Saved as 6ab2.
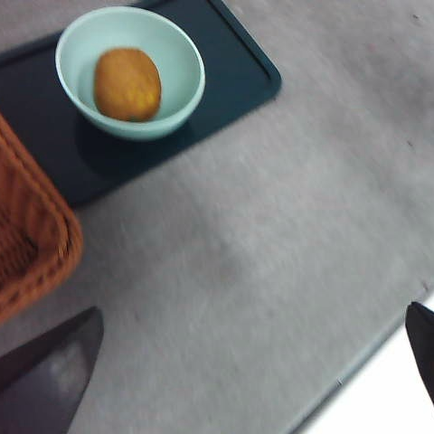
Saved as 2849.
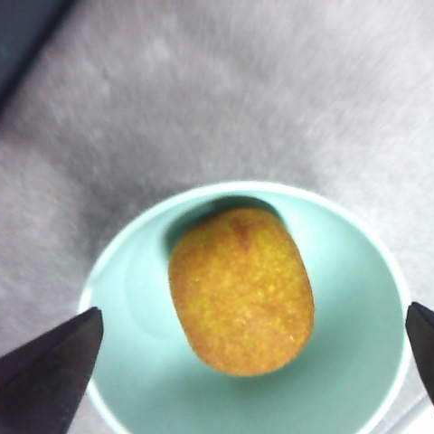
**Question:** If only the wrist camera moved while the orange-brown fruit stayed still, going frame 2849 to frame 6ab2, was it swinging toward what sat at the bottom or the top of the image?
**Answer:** the bottom

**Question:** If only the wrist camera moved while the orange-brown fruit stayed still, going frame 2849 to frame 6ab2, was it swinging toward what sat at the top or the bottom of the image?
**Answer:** the bottom

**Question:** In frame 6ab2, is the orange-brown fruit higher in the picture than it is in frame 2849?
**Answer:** yes

